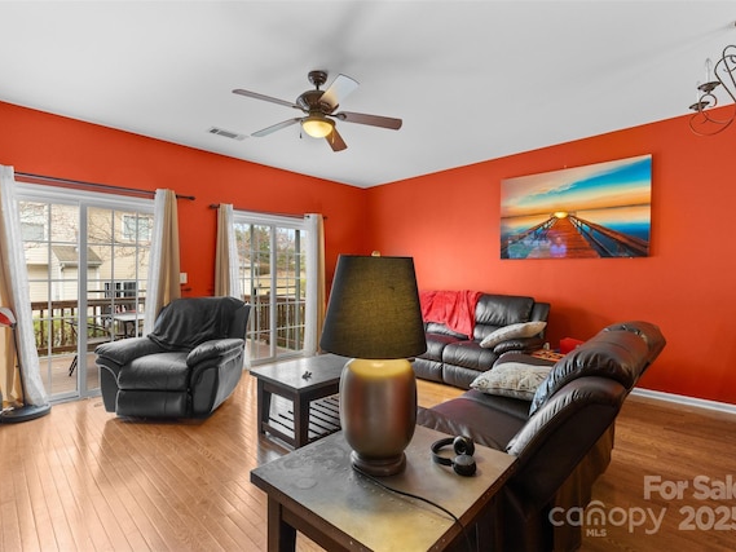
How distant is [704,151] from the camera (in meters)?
3.39

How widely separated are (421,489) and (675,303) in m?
3.70

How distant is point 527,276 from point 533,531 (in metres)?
3.54

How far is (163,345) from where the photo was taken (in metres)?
3.57

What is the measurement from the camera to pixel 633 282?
377 centimetres

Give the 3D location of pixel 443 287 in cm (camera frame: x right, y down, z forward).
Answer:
(109, 17, 543)

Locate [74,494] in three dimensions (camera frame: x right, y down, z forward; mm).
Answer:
(-1689, 1256, 2117)

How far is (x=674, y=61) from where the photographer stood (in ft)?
8.56

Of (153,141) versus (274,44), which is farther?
(153,141)

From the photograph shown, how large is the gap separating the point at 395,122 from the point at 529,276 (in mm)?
2745

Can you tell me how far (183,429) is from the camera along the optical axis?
2.98m

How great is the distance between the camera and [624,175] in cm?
376

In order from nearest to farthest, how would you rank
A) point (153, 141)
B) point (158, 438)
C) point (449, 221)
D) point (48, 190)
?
point (158, 438), point (48, 190), point (153, 141), point (449, 221)

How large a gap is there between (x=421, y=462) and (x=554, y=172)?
157 inches

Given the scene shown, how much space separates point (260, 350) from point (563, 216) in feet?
13.7

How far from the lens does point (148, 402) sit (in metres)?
3.04

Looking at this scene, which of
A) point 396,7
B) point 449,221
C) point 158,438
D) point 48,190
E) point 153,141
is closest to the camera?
point 396,7

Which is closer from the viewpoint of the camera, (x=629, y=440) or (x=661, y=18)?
(x=661, y=18)

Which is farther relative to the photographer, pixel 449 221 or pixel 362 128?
pixel 449 221

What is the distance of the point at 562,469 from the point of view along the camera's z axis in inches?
51.8

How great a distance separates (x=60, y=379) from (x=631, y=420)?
5303 millimetres

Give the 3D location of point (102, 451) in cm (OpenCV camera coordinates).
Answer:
(-187, 124, 260)

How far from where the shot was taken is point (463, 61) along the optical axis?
2587 mm
